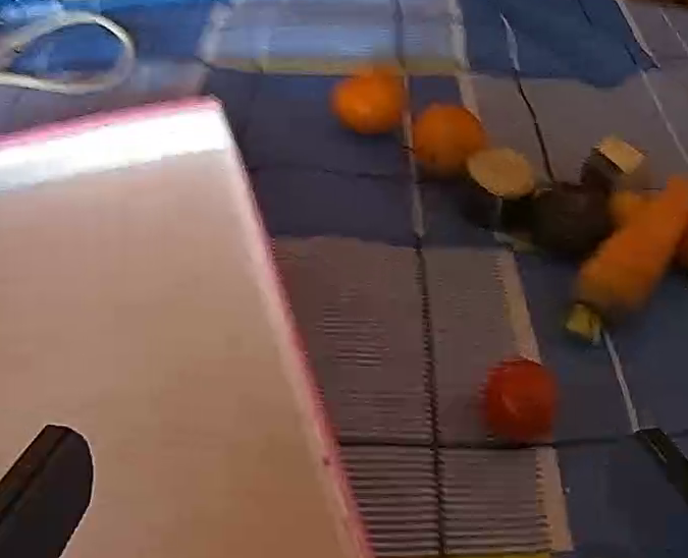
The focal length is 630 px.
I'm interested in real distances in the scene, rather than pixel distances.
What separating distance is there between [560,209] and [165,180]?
198 millimetres

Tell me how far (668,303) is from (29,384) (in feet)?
0.937

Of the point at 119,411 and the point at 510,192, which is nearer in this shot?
the point at 119,411

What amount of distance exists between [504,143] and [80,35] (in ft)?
1.083

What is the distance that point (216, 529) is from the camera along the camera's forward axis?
0.195 meters

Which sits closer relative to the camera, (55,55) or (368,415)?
(368,415)

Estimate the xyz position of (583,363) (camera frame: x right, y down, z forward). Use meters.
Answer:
(0.100, 0.036, 0.247)

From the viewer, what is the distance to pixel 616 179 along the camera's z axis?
0.298 meters

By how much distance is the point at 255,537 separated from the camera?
0.635 feet

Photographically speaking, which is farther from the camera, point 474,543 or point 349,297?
point 349,297

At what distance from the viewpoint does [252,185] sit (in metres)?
0.318

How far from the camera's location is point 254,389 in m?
0.233

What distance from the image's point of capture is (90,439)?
0.707 feet

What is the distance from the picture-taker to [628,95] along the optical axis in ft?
1.258

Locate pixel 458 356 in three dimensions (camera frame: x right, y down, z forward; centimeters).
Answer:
(4.6, 3.2, 24.8)

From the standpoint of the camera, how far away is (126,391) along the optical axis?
23.1 cm

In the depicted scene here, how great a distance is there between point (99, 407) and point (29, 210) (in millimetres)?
133

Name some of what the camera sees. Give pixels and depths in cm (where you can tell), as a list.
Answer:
- pink-rimmed white tray [113,352]: 24.2 cm
- white cord [32,57]
